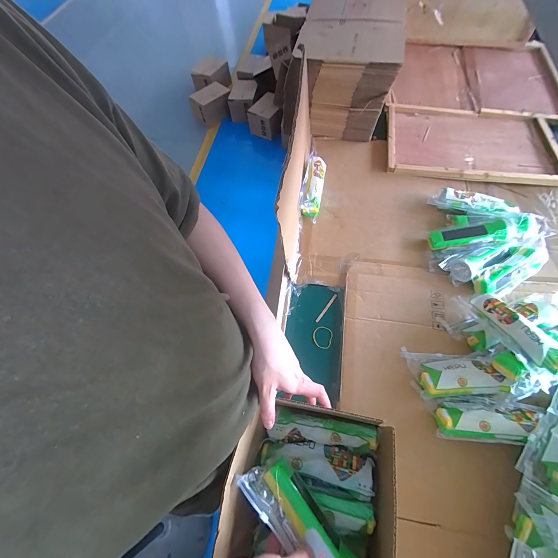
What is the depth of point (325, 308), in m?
0.634
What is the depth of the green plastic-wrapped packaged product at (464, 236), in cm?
64.4
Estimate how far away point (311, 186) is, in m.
0.734
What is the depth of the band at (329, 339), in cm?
61.1
